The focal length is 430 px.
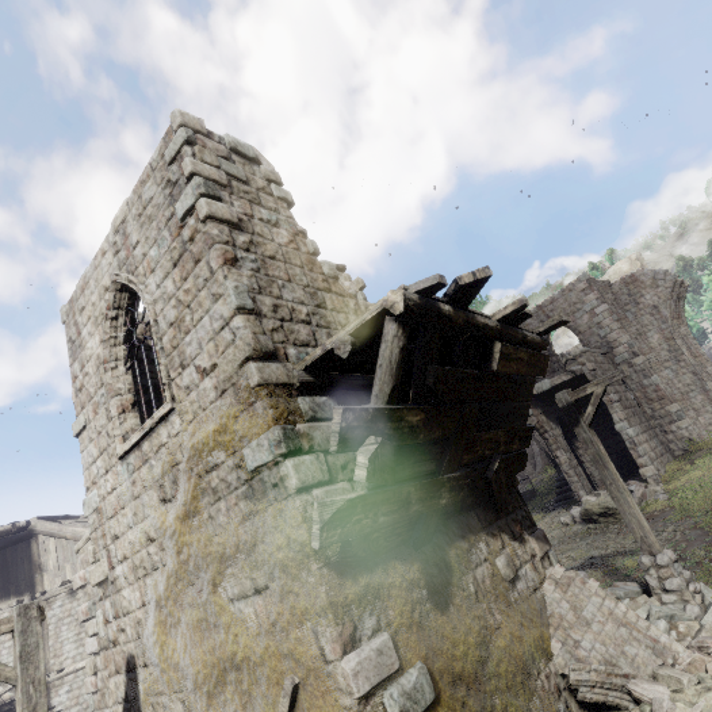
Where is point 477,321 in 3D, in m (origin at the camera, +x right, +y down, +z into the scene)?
(1.72, -0.49, 6.19)

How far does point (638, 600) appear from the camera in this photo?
27.8 feet

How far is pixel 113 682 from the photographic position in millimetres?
7368

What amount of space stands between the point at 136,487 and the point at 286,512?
12.7ft

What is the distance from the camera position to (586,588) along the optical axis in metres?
7.71

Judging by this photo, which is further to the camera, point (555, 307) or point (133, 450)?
point (555, 307)

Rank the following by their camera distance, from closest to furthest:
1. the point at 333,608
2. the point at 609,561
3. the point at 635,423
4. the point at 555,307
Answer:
the point at 333,608
the point at 609,561
the point at 635,423
the point at 555,307

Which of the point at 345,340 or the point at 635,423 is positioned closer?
the point at 345,340

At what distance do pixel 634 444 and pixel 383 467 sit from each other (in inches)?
727

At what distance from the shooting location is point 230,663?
17.5 feet

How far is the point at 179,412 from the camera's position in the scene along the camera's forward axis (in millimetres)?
6567

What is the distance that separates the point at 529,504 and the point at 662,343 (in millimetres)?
18223

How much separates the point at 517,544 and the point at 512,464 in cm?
141

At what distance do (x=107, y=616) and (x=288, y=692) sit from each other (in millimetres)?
5058

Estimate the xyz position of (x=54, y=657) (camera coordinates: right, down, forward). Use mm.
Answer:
(-11511, 11500, 16265)

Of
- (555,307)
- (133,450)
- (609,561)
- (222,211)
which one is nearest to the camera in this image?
(222,211)

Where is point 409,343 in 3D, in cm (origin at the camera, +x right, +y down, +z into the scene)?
(79, -19, 646)

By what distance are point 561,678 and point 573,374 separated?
54.4 ft

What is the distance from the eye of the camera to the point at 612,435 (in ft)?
78.5

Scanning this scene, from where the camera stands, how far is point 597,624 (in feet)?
23.6

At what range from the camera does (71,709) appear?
610 inches

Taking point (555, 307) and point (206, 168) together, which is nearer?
point (206, 168)

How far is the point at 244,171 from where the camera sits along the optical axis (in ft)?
25.8
